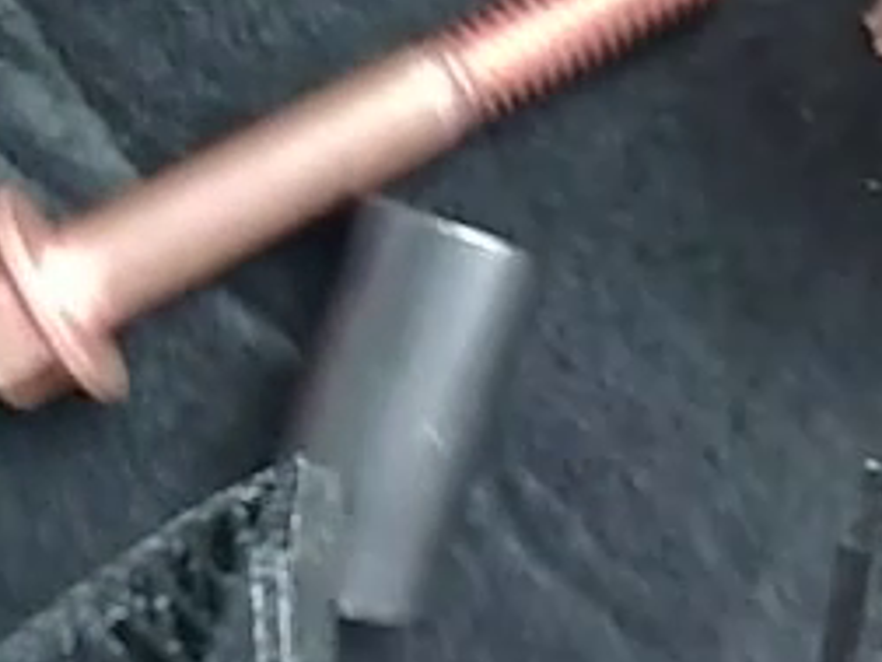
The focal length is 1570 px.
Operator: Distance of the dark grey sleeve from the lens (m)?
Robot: Its depth is about 0.130 m.
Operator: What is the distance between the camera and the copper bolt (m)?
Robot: 0.136 m.
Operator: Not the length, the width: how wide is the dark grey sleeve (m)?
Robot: Approximately 0.015 m.
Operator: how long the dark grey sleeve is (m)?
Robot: around 0.031 m
